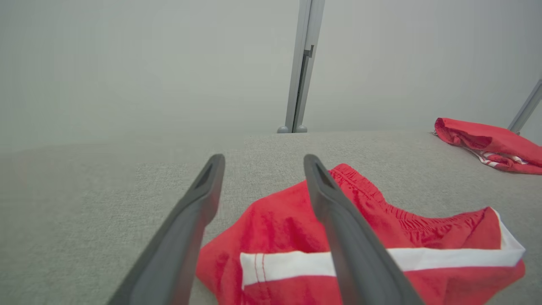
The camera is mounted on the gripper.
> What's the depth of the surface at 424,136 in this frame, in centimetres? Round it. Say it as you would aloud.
Forty-six centimetres
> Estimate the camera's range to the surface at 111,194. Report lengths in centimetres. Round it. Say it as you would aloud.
Twenty-four centimetres
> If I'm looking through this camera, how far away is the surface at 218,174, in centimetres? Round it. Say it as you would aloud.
Nine centimetres
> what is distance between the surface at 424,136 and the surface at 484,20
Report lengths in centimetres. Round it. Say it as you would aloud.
Fifty-six centimetres
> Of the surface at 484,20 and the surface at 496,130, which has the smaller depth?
The surface at 496,130
